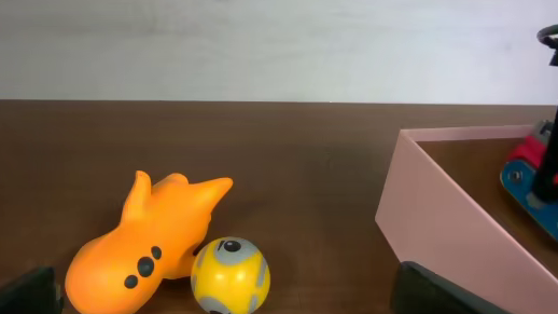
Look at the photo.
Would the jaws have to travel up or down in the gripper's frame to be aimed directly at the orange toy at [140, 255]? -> Move the gripper down.
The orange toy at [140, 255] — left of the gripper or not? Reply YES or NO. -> YES
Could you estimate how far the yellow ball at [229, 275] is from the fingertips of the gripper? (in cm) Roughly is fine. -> Roughly 15 centimeters.
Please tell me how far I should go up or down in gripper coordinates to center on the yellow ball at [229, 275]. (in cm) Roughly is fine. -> Move 10 centimeters down.
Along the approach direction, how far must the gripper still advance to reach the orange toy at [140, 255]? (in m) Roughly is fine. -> It's 0.12 meters.
